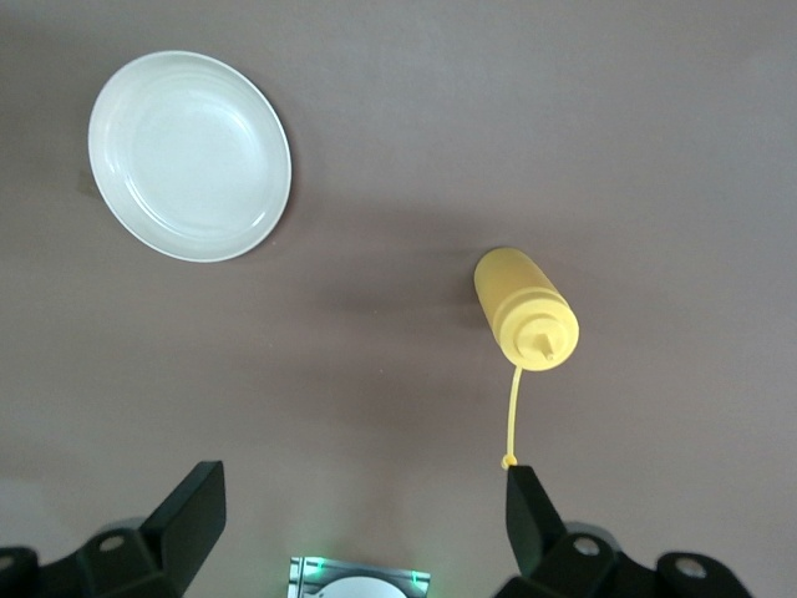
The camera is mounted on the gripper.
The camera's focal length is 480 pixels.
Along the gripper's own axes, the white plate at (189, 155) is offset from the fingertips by 20.0 cm left, 16.9 cm up and 34.5 cm forward.
